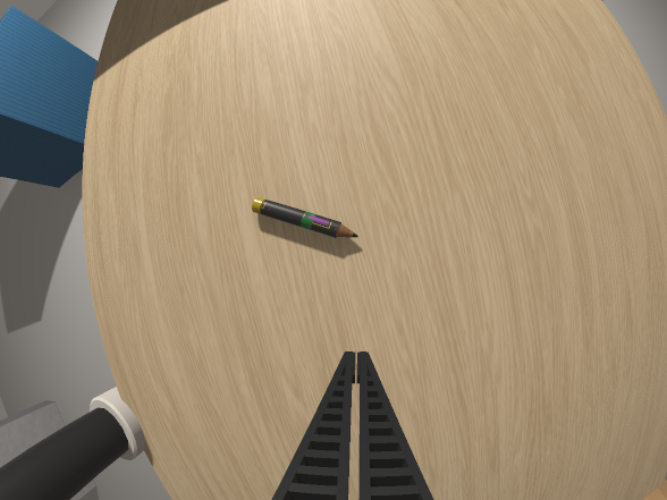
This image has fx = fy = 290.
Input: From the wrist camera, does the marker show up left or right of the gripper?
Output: left
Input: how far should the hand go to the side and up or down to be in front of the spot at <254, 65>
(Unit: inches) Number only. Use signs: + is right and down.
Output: [-3.9, -8.1]
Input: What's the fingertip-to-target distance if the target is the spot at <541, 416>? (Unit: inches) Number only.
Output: 8.5
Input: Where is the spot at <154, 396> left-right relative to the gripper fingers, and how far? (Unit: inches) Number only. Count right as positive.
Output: -8.5
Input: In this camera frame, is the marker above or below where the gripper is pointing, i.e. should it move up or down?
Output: up
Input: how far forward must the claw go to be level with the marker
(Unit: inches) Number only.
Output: 3.4
